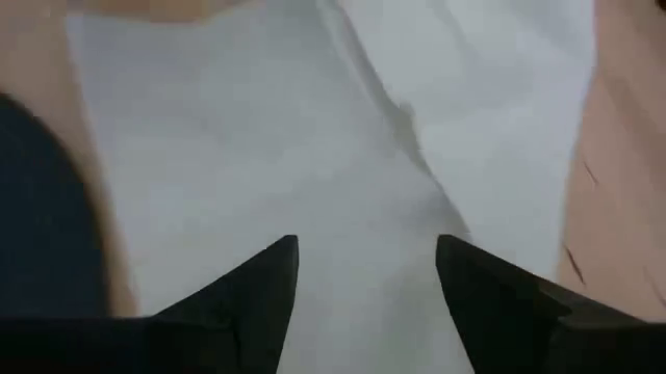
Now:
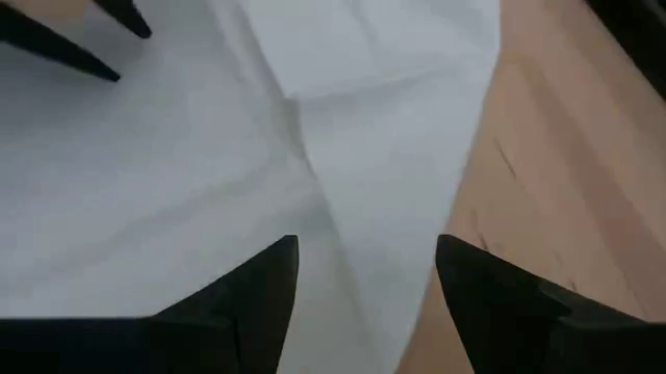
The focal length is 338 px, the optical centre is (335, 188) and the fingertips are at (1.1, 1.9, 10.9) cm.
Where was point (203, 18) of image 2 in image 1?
[308, 22]
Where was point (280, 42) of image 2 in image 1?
[384, 47]
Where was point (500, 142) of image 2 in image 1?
[585, 157]
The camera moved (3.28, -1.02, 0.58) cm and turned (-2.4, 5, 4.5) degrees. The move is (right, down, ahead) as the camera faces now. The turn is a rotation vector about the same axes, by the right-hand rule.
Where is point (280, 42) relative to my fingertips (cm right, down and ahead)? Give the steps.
In image 1: (384, 47)
Lens distortion: small
With the camera's turn undone = (384, 47) rotated by (2.4, -5, -4.5) degrees = (343, 29)
Shift in x = 343 - 280 = 63 px
Pixels from centre = 343 - 335 = 8 px
Depth = (focal length * move right - pixels from centre * move ahead) / shift = (338 * 3.28 - 8 * 0.58) / 63 = (1108.64 - 4.64) / 63 = 1104 / 63 = 17.5 cm
Right of the camera = (x - centre x) * depth / focal length = (280 - 335) * 17.5 / 338 = -2.8 cm
Down from the camera = (y - centre y) * depth / focal length = (42 - 188) * 17.5 / 338 = -7.6 cm
Offset = (right, down, depth) - fingertips = (-2.8, -7.6, 17.5) - (1.1, 1.9, 10.9) = (-3.9, -9.5, 6.6) cm
Between the fingers? no
